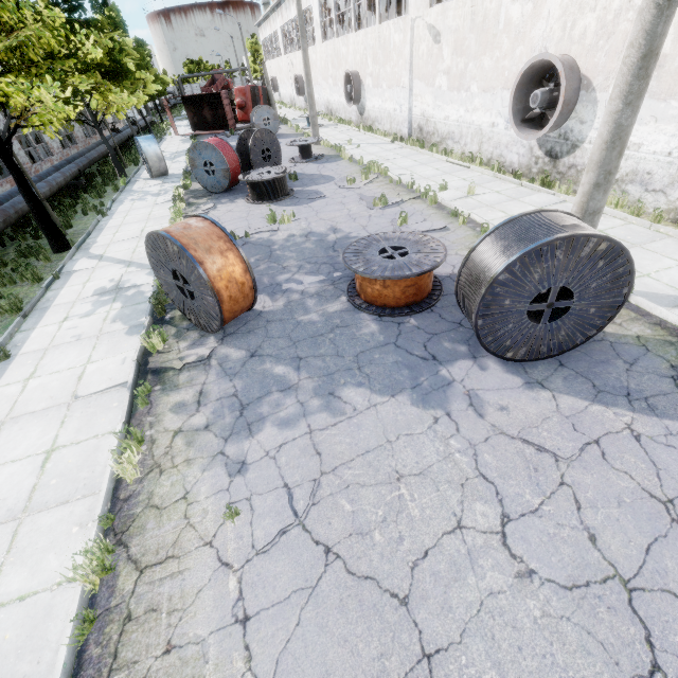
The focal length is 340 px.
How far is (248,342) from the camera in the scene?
21.4 ft

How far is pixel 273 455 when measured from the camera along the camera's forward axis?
14.9ft

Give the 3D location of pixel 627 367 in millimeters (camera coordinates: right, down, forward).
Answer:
(4314, 420, 5066)

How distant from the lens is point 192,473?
14.6ft

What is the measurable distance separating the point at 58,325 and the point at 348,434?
7.40 m

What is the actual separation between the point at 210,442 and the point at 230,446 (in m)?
0.33

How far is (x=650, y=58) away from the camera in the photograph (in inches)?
177

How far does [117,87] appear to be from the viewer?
59.5ft

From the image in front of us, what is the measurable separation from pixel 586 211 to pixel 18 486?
9561 mm

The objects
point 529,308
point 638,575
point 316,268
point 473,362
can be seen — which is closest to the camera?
point 638,575

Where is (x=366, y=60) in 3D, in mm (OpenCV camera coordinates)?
(1736, -17867, 21781)

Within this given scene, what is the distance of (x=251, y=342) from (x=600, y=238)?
5542 millimetres

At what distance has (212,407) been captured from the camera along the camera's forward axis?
17.5 feet

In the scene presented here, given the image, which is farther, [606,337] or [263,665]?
[606,337]

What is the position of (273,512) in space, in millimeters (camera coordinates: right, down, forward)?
(-752, 2000, 3914)

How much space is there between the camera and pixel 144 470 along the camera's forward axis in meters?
4.56

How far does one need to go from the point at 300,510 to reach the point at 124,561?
197cm

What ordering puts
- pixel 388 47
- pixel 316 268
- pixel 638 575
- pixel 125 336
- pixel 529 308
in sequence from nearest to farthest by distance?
pixel 638 575 < pixel 529 308 < pixel 125 336 < pixel 316 268 < pixel 388 47

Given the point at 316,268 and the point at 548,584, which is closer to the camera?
the point at 548,584

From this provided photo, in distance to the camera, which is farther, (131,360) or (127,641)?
(131,360)

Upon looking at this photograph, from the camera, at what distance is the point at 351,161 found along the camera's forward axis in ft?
56.2

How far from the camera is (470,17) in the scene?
12.8 metres

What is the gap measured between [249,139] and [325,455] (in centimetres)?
1596
